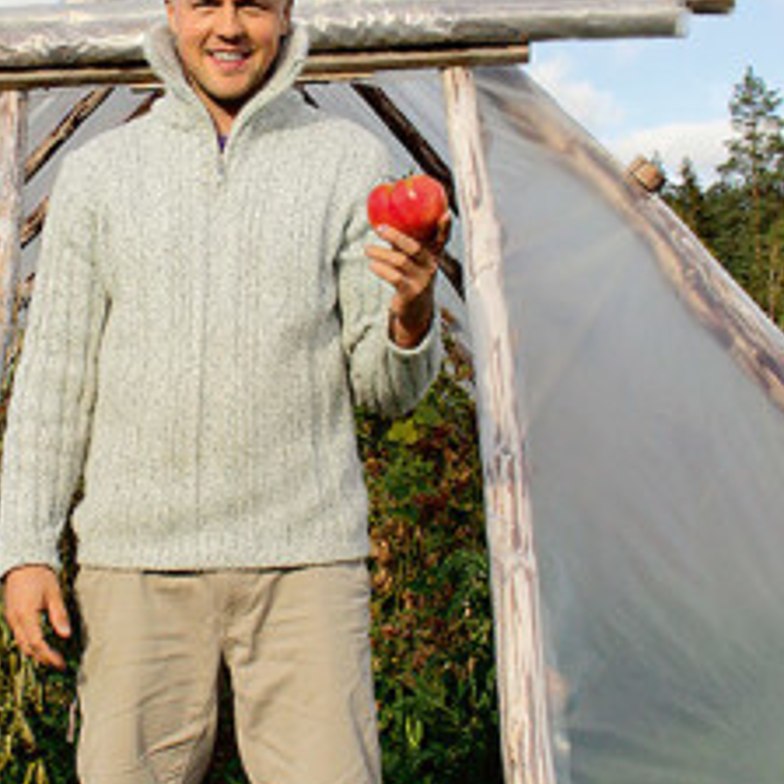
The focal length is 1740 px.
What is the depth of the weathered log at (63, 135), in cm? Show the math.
Edge pixels: (110, 87), (23, 181)
Physical size ≈ 35.1 cm
Size in pixels = √((110 - 23)² + (181 - 87)²) = 128 px
Depth = focal length × physical size / size in pixels = 1740 × 35.1 / 128 = 477.1 cm
